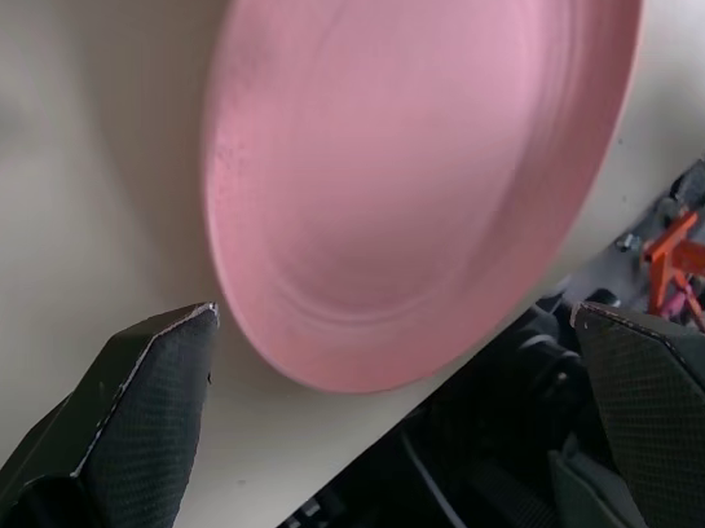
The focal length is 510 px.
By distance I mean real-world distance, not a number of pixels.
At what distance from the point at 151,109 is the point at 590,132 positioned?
0.18 meters

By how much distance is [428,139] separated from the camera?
194 millimetres

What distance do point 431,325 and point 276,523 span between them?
10.5 centimetres

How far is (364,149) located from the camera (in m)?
0.18

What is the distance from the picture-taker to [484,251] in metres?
0.23

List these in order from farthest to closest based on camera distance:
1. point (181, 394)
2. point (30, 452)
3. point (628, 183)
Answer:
point (628, 183), point (181, 394), point (30, 452)

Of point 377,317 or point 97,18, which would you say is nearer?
point 97,18

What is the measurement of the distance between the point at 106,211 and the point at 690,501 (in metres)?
0.13

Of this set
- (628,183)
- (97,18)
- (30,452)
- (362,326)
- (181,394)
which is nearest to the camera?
(30,452)

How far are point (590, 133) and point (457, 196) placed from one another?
0.229 feet

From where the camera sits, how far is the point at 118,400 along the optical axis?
0.06 metres

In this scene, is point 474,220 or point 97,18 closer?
point 97,18

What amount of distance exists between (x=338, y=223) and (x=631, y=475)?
0.390 feet

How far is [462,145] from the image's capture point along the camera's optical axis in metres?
0.21

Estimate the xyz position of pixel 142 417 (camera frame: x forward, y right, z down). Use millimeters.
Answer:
(69, -29, 21)

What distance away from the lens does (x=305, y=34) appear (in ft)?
0.49

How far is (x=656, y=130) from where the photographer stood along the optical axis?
0.30 m

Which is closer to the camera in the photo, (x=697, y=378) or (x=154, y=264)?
(x=697, y=378)

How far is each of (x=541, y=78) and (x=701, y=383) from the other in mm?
185

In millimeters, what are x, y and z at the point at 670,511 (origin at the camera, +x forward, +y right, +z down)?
(72, 46, 36)

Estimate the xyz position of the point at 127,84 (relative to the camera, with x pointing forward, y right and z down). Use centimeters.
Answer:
(12.5, -5.5, -4.4)

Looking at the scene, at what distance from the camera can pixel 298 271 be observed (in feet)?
0.57

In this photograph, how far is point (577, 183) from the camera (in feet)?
0.77
